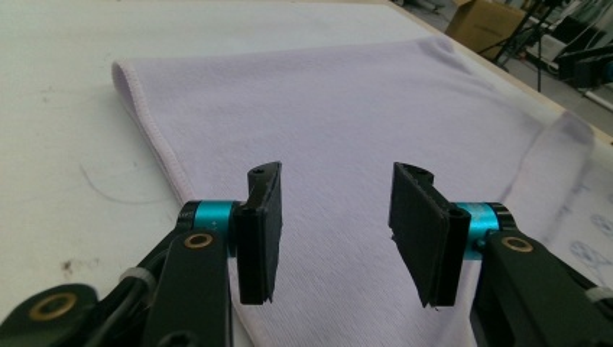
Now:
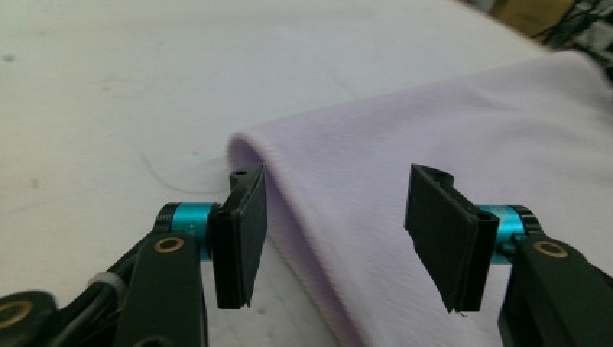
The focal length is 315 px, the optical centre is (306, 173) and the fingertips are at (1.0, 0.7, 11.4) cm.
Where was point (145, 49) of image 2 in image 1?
[91, 60]
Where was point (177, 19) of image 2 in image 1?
[127, 29]
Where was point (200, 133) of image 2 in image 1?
[141, 145]
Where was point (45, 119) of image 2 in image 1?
out of view
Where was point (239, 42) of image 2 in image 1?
[189, 54]
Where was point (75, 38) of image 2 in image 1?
[16, 46]
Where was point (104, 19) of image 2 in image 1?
[49, 28]
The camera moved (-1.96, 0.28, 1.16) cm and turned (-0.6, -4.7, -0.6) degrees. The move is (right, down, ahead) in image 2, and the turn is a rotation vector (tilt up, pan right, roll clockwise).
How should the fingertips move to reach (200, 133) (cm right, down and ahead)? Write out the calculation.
In image 1: (141, 145)
Lens distortion: small
Corrected for the turn = (141, 145) rotated by (0.6, 4.7, 0.6) degrees = (173, 141)
Disparity in x = 173 − 200 = -27 px
Pixels from centre = 173 − 306 = -133 px
Depth = (focal length × move right − pixels from centre × move ahead) ÷ disparity = (315 × (-1.96) − (-133) × 1.16) ÷ (-27) = (-617.4 − (-154.28)) ÷ (-27) = -463.12 ÷ (-27) = 17.2 cm
Right of the camera = (x − centre x) × depth ÷ focal length = (200 − 306) × 17.2 ÷ 315 = -5.8 cm
Down from the camera = (y − centre y) × depth ÷ focal length = (133 − 173) × 17.2 ÷ 315 = -2.2 cm
From the fingertips = (right, down, depth) − fingertips = (-5.8, -2.2, 17.2) − (1.0, 0.7, 11.4) = (-6.8, -2.9, 5.8) cm
Between the fingers? no
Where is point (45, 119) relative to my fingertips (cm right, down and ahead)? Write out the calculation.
In image 1: out of view, so can't triangulate
Estimated depth ≈ 15.5 cm
Right of the camera ≈ -13.0 cm
Down from the camera ≈ -2.7 cm
From the fingertips = (right, down, depth) − fingertips = (-13.0, -2.7, 15.5) − (1.0, 0.7, 11.4) = (-14.0, -3.4, 4.1) cm
Between the fingers? no
